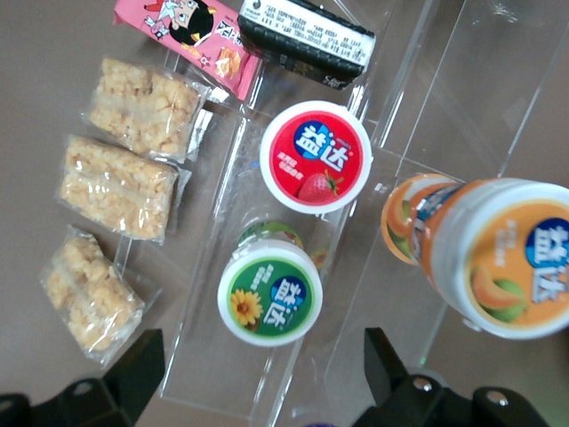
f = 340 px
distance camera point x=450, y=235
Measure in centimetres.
11.8
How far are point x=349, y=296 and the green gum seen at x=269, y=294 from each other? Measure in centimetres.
20.2
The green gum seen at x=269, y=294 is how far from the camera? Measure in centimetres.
17.6
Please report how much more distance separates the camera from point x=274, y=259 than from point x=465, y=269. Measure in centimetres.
6.1
